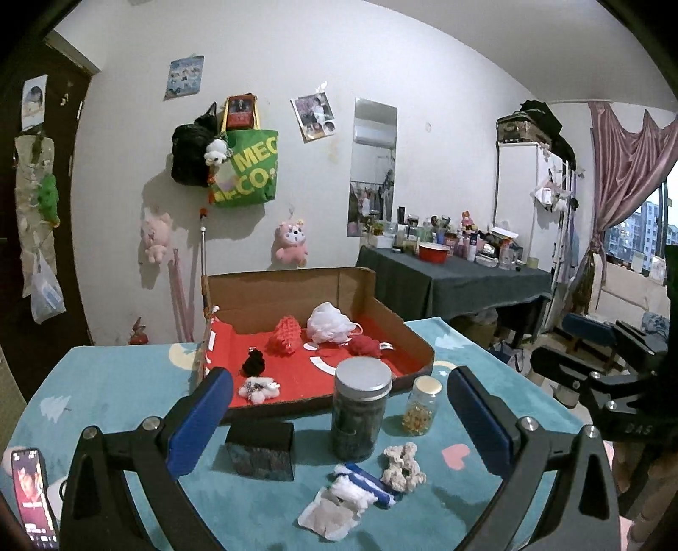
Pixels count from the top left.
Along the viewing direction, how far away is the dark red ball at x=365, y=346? about 47.2 cm
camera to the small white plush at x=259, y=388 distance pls about 36.2 cm
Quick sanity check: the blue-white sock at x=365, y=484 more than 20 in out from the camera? no
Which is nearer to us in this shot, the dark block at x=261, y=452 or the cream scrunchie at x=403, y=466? the dark block
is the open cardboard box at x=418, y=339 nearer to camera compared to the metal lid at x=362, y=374 no
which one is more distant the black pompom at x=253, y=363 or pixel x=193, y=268 pixel x=193, y=268
